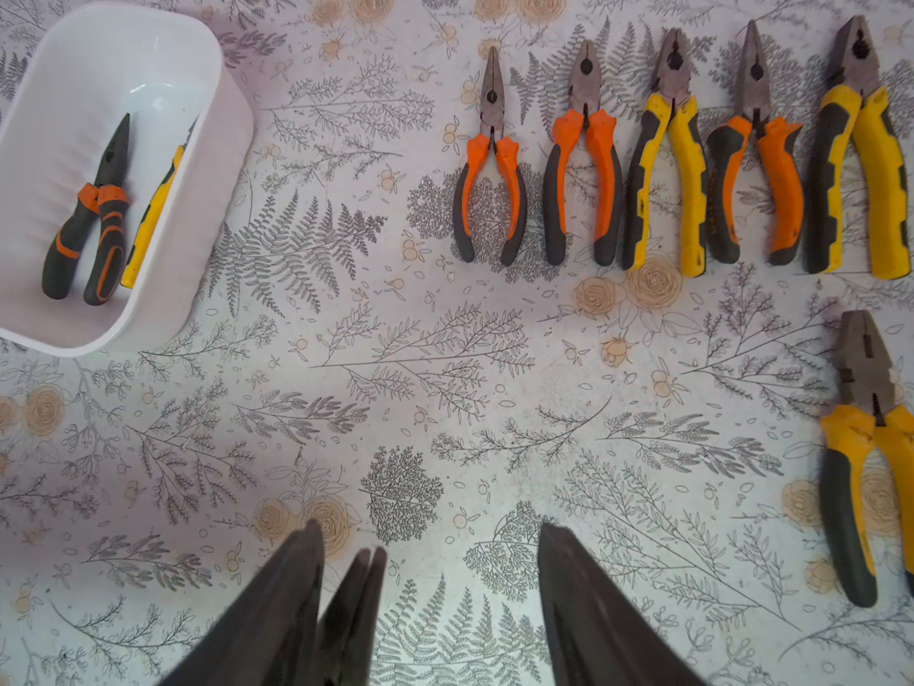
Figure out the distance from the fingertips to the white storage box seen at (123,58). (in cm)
42.7
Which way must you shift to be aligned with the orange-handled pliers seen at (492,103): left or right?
right
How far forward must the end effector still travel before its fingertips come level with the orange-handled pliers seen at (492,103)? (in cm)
28.0
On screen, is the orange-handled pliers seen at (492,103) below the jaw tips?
no
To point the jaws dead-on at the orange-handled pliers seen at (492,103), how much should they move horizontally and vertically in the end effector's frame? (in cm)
5.0 right, 10.5 up
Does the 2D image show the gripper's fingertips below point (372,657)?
no
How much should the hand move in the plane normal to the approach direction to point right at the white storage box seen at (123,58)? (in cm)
25.3 left, 13.7 up
